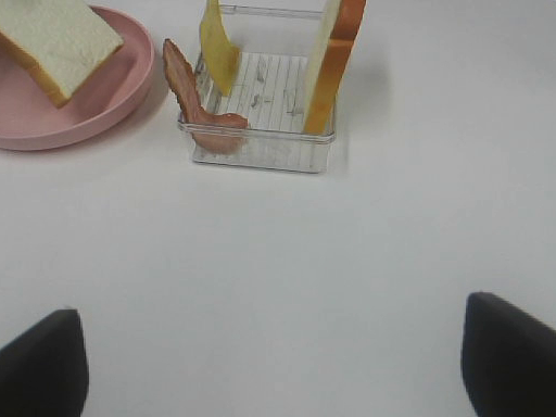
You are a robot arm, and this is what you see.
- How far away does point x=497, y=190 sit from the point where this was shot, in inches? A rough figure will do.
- 19 inches.
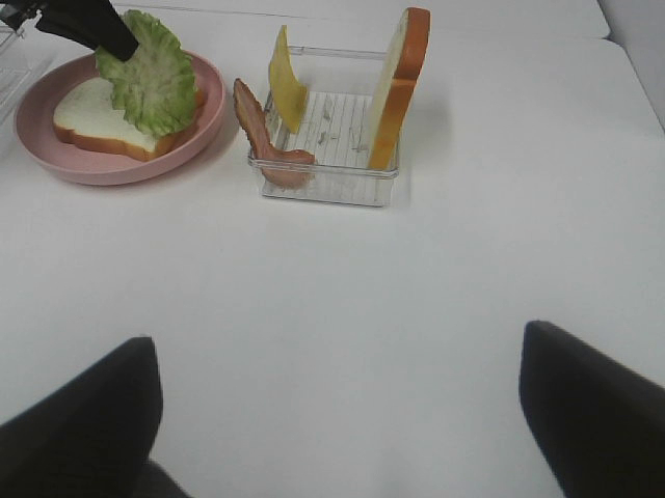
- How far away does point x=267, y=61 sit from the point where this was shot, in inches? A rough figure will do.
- 25 inches.
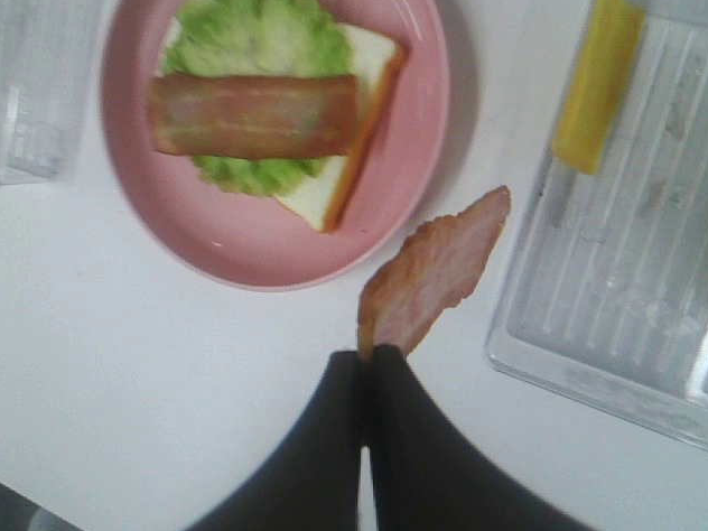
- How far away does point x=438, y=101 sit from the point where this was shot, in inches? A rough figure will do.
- 11 inches.
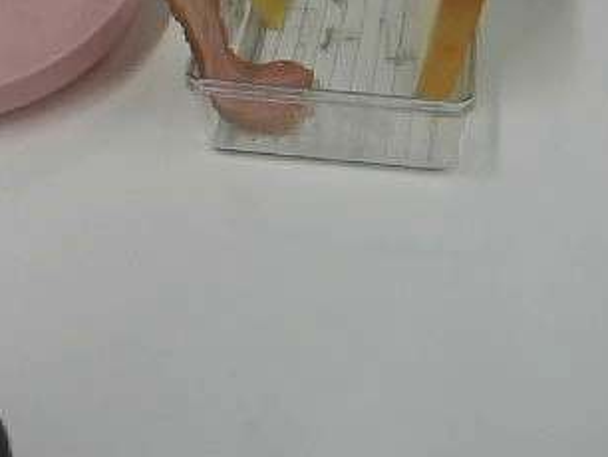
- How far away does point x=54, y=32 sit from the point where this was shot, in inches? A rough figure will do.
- 21 inches.
